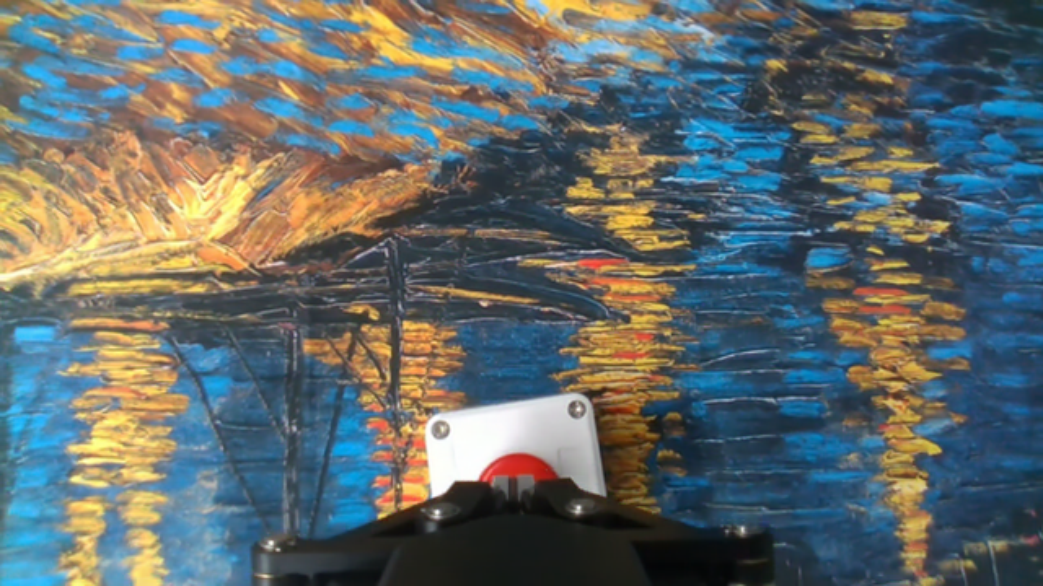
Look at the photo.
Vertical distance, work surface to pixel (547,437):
6.1 cm
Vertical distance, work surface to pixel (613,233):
0.0 cm
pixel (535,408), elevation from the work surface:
6.0 cm
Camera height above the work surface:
35.2 cm
